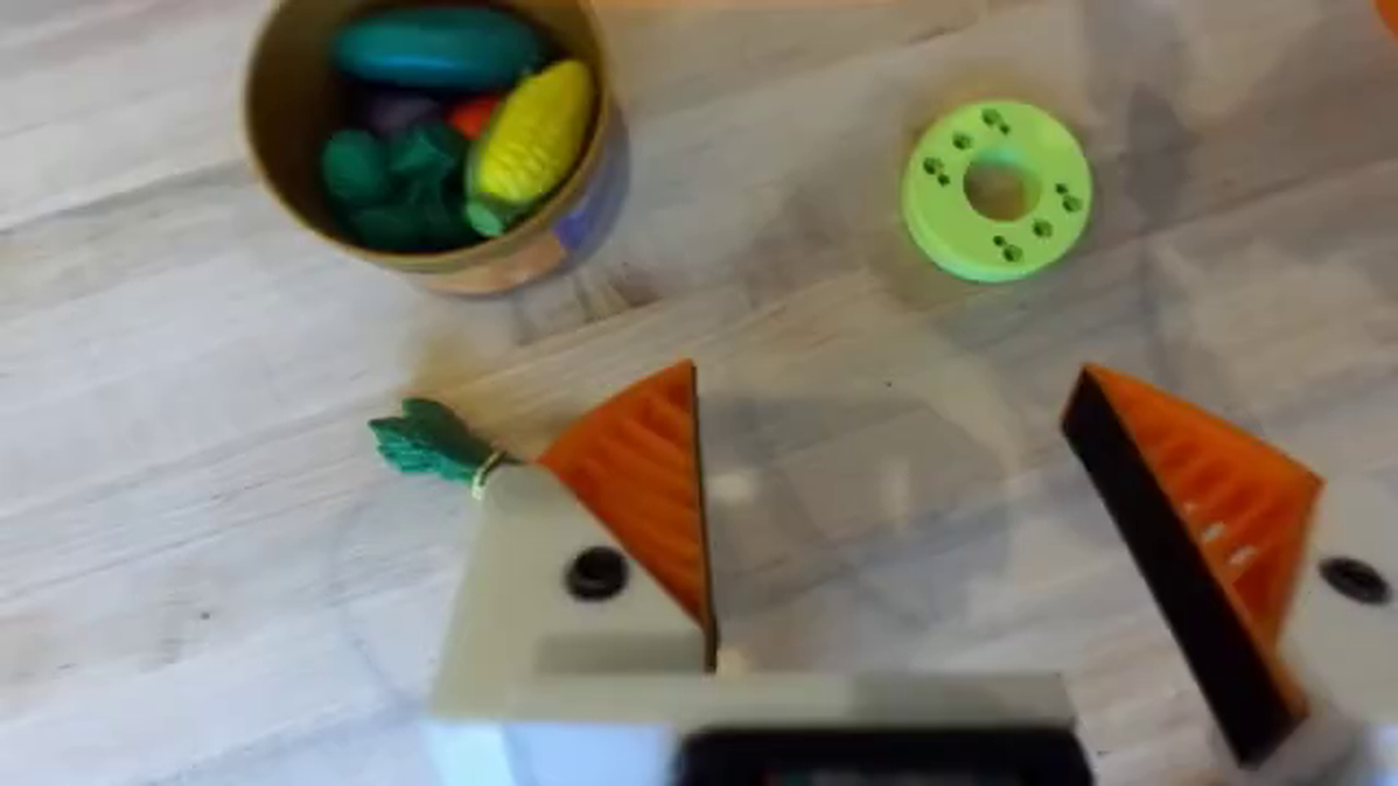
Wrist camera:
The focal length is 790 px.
**Question:** will need to grip the green disc at x=1001, y=138, how wide is it
Answer in a sentence.
**Answer:** The green disc at x=1001, y=138 has a width of 9.7 centimeters.

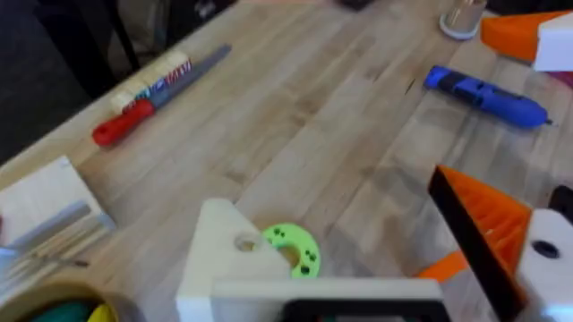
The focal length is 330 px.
**Question:** will need to grip the blue pen-shaped powered screwdriver, how wide is it
Answer in a sentence.
**Answer:** The blue pen-shaped powered screwdriver has a width of 4.7 centimeters.

